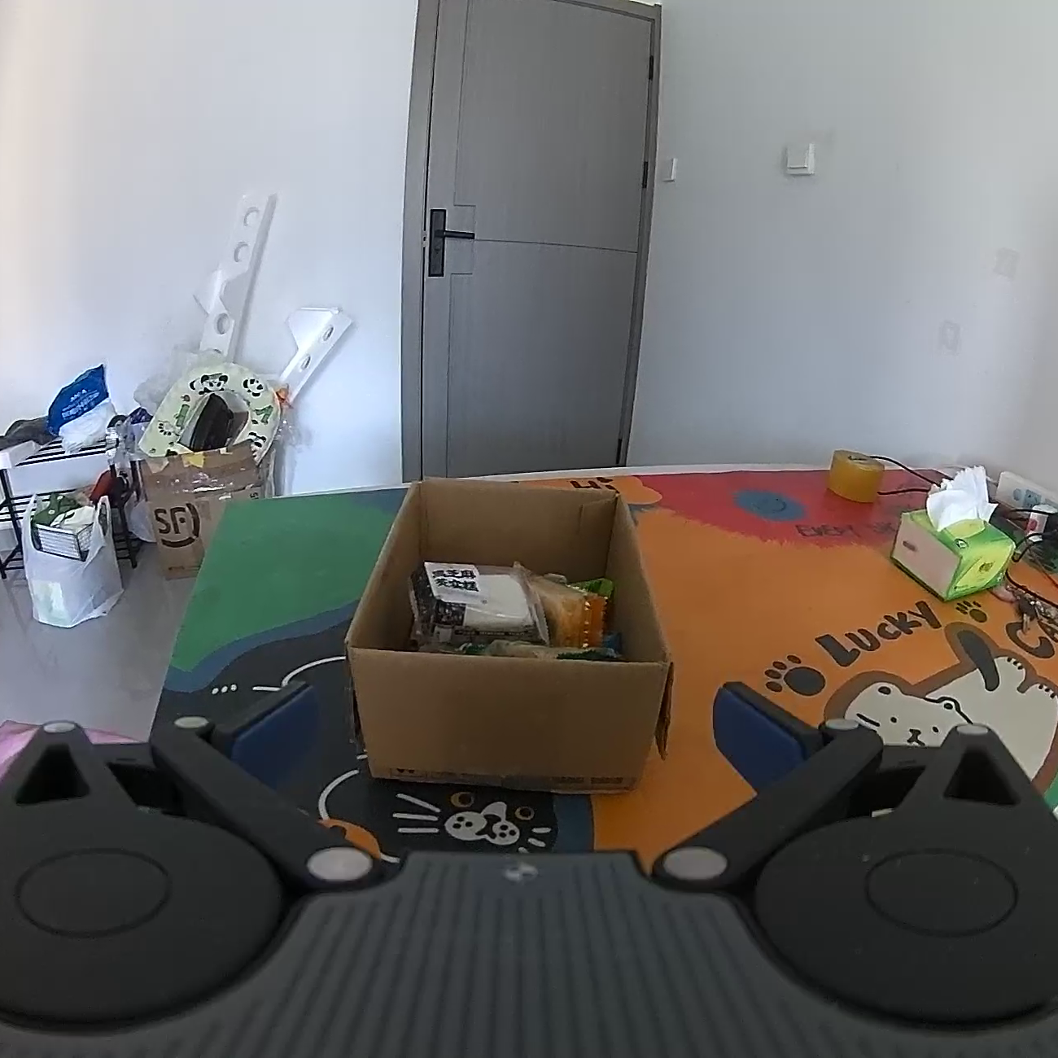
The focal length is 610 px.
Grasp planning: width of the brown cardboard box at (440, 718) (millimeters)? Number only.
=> 152
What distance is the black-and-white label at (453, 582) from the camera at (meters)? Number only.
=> 0.338
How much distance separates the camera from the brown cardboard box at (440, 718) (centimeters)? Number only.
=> 27.7
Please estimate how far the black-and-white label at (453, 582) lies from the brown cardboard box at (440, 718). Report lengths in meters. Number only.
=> 0.086
